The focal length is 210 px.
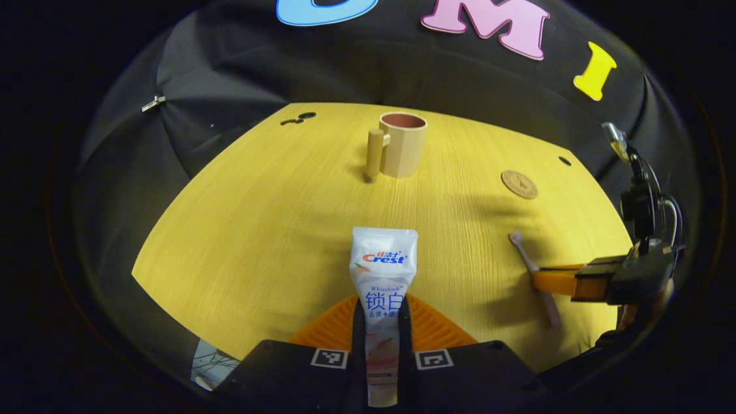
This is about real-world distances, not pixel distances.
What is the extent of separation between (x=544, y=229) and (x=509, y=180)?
0.14 metres

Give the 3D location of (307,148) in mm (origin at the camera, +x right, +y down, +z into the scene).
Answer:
(-128, -139, 408)

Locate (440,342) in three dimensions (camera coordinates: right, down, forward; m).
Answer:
(0.034, 0.076, 0.077)

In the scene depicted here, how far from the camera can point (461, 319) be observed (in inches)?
6.92

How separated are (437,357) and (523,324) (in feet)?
0.67

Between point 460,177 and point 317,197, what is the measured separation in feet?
0.84

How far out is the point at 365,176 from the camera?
0.35m

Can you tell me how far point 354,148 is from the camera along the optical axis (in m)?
0.41

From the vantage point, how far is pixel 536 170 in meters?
0.39

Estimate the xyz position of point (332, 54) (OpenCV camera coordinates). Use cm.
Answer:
(-11.0, -48.2, 42.3)

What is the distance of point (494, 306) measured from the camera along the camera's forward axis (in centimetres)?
18.2

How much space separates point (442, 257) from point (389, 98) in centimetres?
55.1

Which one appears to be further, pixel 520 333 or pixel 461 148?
pixel 461 148

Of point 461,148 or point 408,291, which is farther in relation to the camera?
point 461,148

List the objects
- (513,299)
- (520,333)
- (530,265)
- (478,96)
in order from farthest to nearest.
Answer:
(478,96) > (530,265) > (513,299) > (520,333)

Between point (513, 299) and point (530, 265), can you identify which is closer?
point (513, 299)

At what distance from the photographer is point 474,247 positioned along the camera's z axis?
0.25 metres

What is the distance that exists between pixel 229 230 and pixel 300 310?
17.3cm

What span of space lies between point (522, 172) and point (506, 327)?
1.257 feet

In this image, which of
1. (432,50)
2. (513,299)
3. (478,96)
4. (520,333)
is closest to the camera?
(520,333)

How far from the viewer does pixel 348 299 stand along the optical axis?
0.13m

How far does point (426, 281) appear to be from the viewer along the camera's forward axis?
0.704 feet

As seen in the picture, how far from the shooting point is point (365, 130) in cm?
46.8
